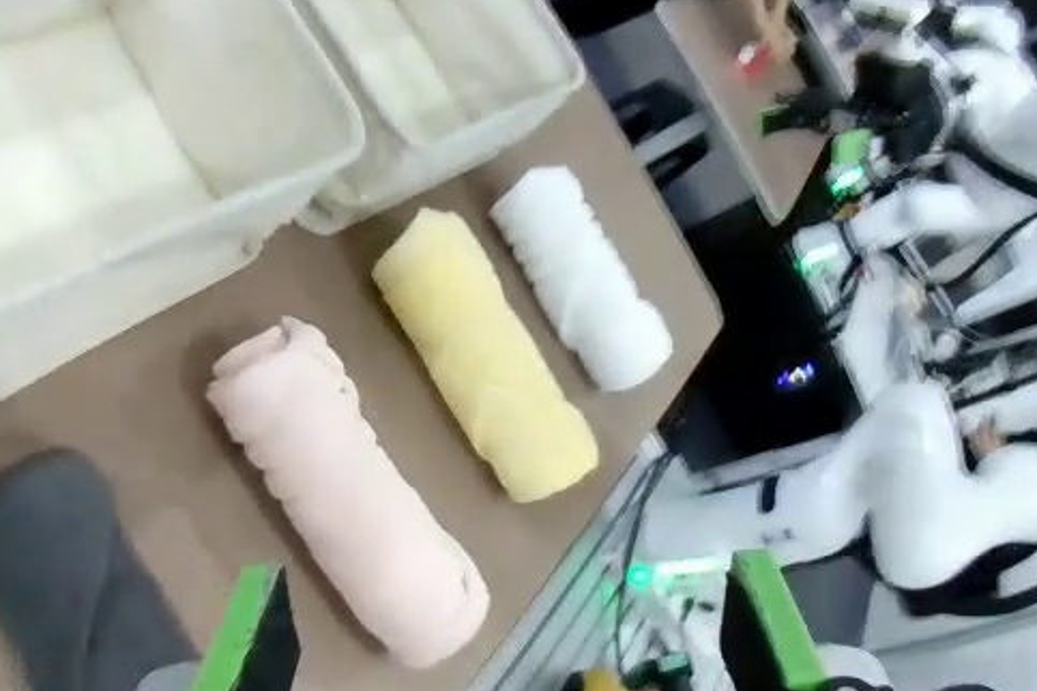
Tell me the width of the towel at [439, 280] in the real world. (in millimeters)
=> 73 millimeters
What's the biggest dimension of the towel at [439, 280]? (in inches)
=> 8.4 inches
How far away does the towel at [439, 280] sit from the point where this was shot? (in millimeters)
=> 526 millimeters
